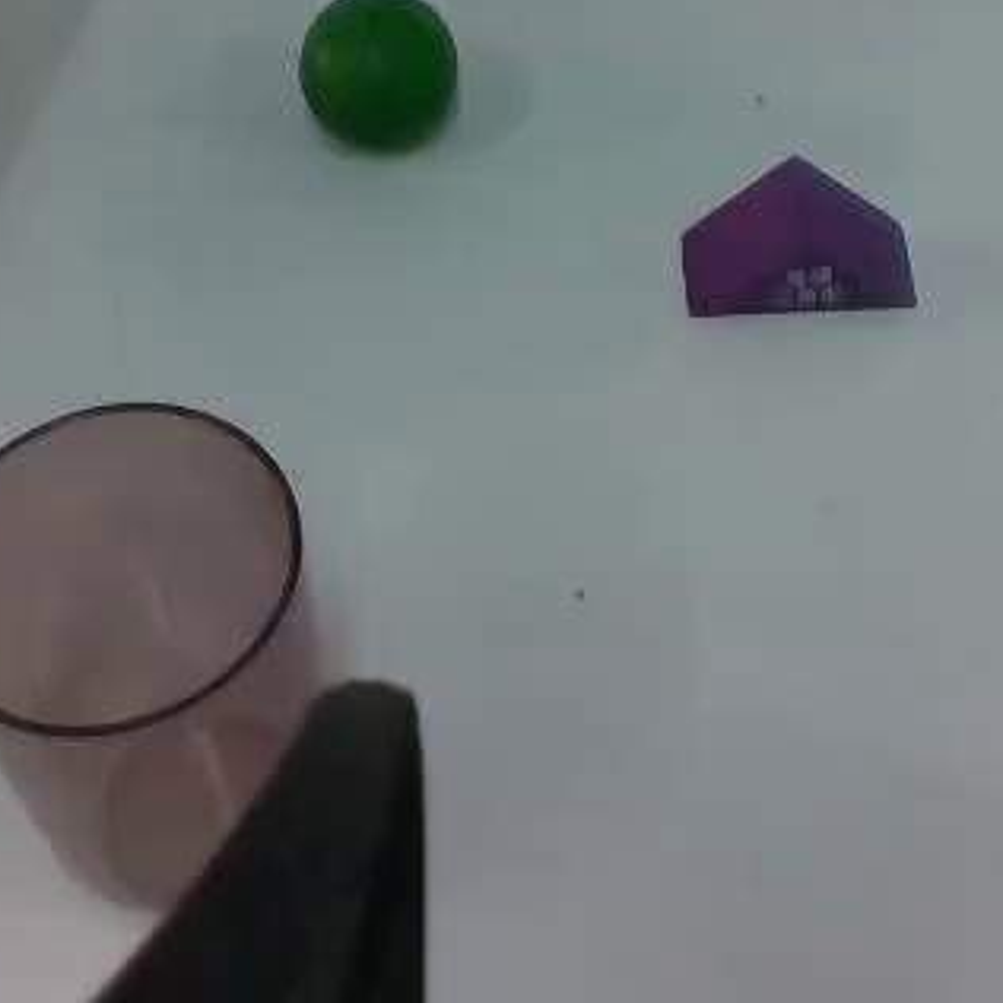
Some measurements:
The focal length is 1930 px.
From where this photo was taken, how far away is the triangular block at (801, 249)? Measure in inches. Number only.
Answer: 18.7
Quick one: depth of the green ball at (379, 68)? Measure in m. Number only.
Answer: 0.523
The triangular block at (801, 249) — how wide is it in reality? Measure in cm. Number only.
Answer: 4.0
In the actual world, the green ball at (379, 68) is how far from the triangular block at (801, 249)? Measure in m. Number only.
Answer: 0.127
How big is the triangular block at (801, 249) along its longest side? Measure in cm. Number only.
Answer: 5.8
